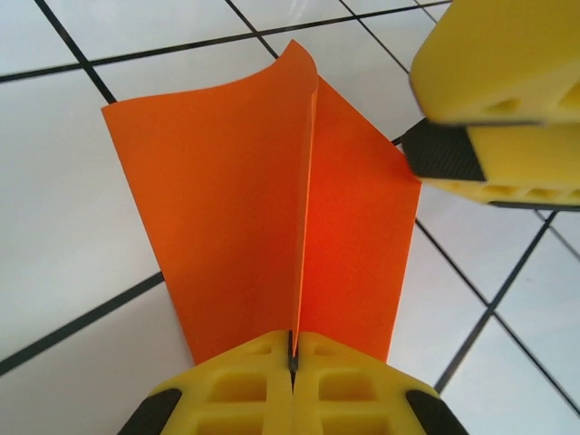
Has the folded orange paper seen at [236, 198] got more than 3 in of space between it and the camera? yes
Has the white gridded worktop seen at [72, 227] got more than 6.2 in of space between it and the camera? no
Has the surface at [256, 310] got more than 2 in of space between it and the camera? yes
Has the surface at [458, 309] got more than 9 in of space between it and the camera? no
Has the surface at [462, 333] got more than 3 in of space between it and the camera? yes
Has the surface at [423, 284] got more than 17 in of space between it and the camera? no
